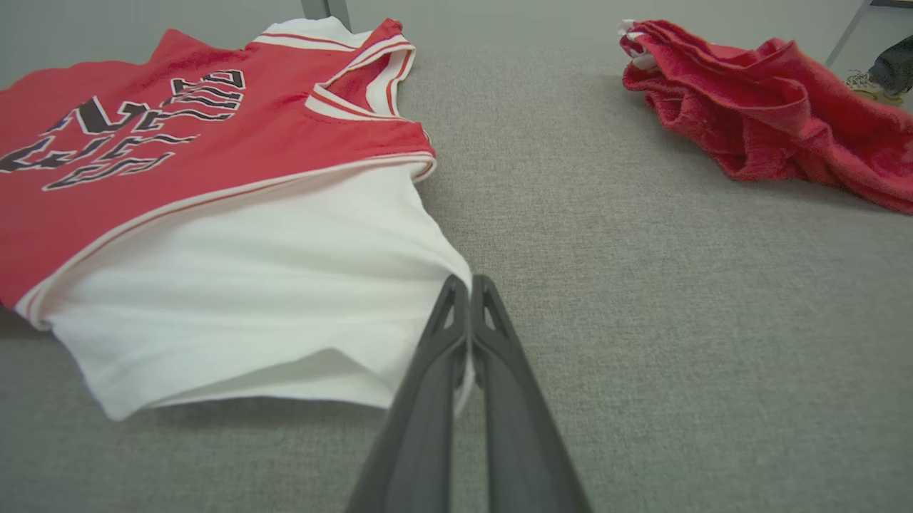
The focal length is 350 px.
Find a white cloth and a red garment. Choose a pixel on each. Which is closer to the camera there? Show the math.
White cloth: pixel (261, 298), depth ≈ 14.3 cm
Red garment: pixel (759, 104), depth ≈ 17.0 cm
Comparison: 14.3 < 17.0
Closer to the camera: white cloth
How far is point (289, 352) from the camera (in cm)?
12.6
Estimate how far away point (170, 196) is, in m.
0.171
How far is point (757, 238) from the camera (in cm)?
17.3
